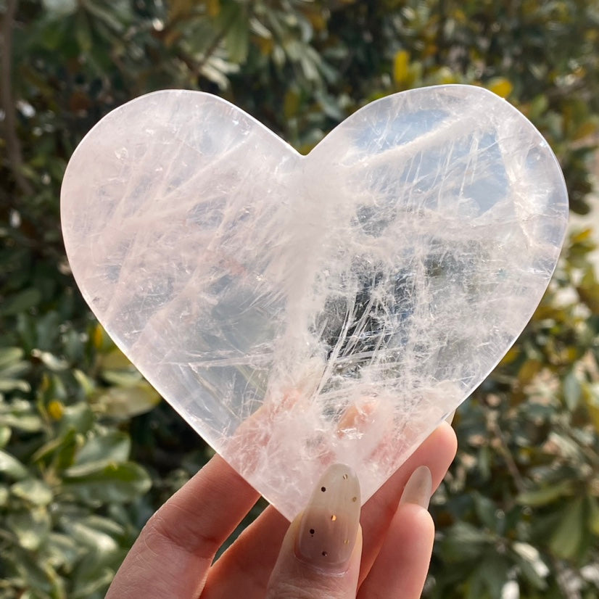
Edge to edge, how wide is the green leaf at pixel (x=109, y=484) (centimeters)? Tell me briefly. The real width of the green leaf at pixel (x=109, y=484) is roughly 2.9 centimeters.
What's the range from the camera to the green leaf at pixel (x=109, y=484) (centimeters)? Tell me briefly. The green leaf at pixel (x=109, y=484) appears at a camera distance of 69.8 centimeters.
